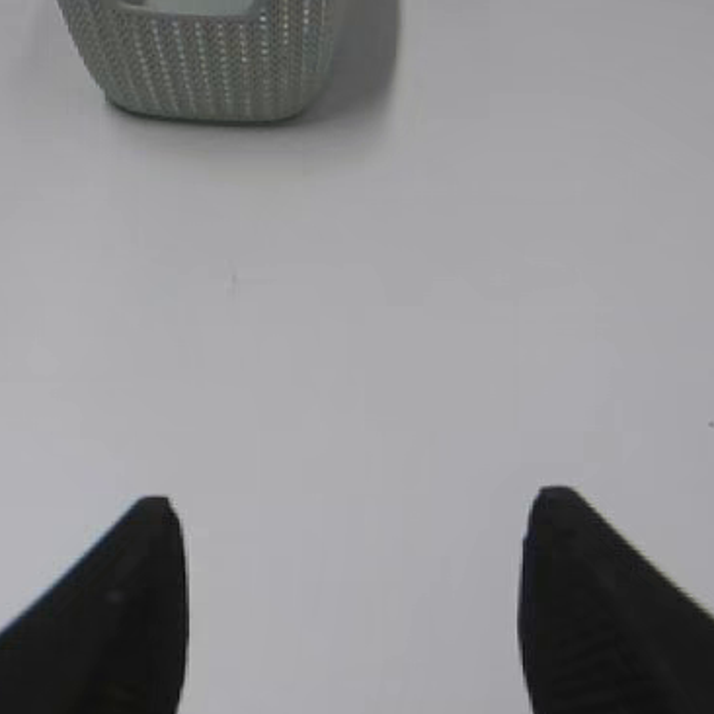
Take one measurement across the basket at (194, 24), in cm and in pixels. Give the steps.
True size ≈ 13.5 cm
Edge pixels: (69, 26), (340, 26)
Apparent size = 340 − 69 = 271 px
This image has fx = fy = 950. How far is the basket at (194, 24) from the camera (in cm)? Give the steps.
Distance = focal length × true size / apparent size = 950 × 13.5 / 271 = 47.3 cm
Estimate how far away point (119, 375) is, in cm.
41.2
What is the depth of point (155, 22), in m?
0.46
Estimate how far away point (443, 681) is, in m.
0.33
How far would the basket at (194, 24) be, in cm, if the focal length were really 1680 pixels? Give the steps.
Distance = focal length × true size / apparent size = 1680 × 13.5 / 271 = 83.7 cm
